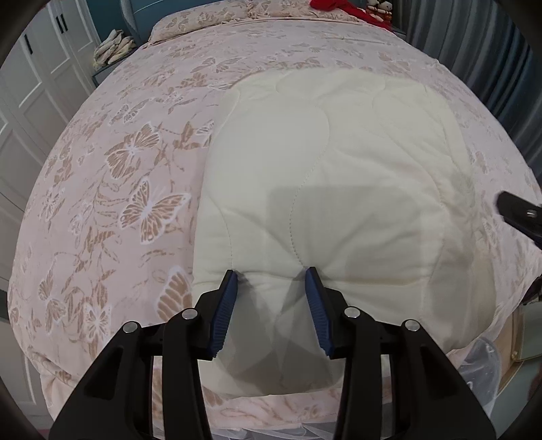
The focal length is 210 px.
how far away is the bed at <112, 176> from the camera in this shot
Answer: 29.7 centimetres
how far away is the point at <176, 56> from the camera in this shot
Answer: 57.5 centimetres
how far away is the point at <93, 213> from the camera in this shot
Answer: 26.3 centimetres
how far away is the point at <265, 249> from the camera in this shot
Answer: 12.5 centimetres
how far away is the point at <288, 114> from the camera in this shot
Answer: 15.1 centimetres
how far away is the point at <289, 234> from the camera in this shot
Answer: 12.5 centimetres
